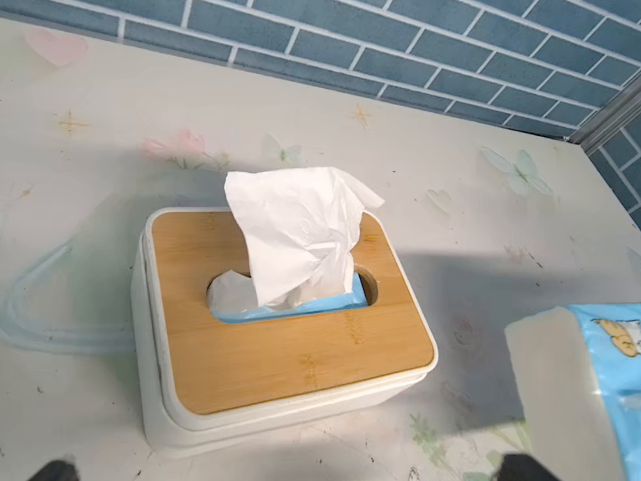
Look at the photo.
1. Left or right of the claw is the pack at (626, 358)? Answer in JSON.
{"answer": "right"}
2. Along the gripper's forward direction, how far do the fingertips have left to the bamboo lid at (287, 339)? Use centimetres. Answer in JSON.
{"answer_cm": 13.0}
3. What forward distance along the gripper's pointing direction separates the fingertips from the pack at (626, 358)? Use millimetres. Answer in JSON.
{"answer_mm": 126}
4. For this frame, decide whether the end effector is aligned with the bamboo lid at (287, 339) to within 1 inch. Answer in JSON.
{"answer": false}
